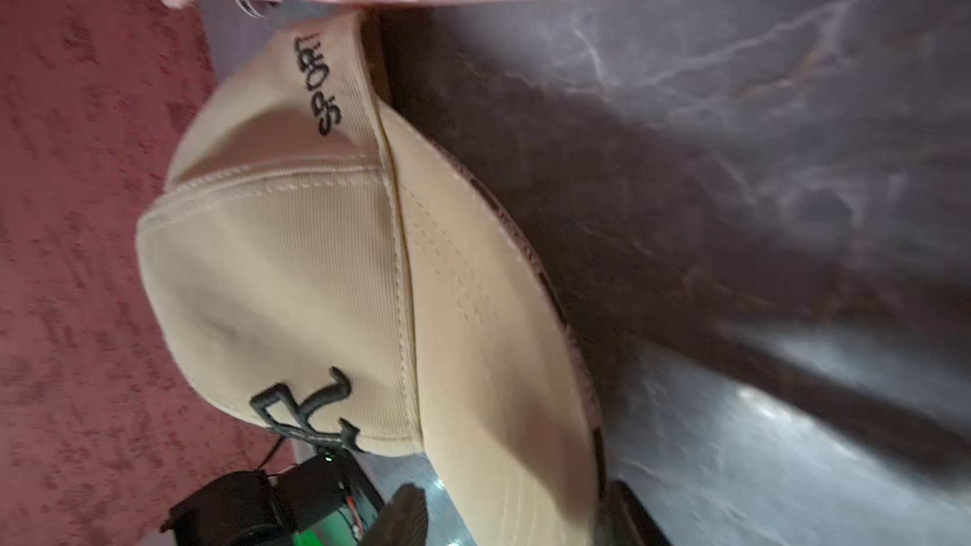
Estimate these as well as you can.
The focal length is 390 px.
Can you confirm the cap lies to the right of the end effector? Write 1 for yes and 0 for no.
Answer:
0
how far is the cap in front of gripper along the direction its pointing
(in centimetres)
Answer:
7.2
